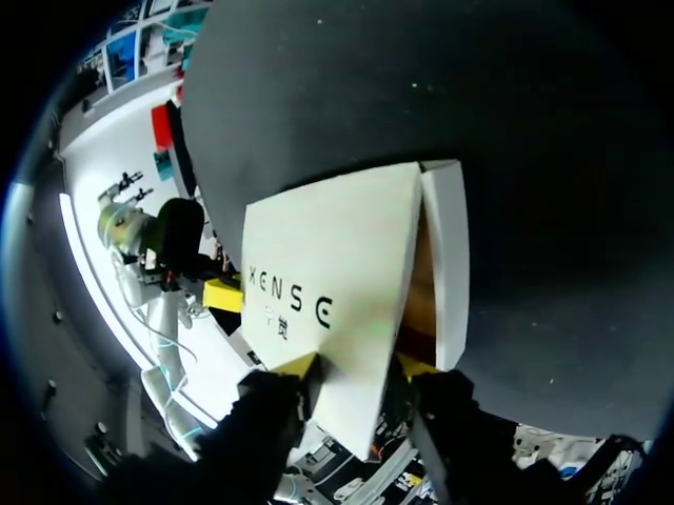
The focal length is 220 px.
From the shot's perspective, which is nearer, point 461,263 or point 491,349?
point 461,263

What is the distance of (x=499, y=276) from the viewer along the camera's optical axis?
10.7 centimetres

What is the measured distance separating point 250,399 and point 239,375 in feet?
13.41

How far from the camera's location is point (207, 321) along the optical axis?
9.060 feet

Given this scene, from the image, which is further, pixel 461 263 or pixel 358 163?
pixel 358 163

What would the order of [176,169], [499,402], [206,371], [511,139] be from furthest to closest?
[206,371], [176,169], [499,402], [511,139]

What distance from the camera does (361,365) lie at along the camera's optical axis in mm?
93

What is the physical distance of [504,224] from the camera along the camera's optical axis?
0.09 m

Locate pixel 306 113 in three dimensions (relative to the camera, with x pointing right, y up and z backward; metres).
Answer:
(-0.036, 0.123, -0.139)

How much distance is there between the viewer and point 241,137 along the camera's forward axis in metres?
0.23

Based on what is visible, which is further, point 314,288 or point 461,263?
point 314,288

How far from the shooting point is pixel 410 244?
0.08m

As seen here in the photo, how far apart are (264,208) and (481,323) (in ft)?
0.63

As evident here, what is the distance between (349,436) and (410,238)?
0.11m

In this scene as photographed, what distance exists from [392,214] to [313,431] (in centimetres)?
562.0

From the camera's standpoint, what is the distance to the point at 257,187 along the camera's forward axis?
26.0 centimetres

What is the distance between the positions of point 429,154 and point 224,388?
4265mm

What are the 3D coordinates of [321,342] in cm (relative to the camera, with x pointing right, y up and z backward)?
(-1.6, -3.9, -11.3)

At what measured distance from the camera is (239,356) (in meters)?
3.07

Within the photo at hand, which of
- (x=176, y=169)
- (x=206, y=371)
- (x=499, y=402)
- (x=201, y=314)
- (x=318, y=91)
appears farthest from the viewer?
(x=206, y=371)

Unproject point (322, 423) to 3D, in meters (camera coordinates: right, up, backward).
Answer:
(-0.019, -0.101, -0.119)

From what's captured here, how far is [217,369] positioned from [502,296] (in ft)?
13.09

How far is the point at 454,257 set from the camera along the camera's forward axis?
3.35 inches
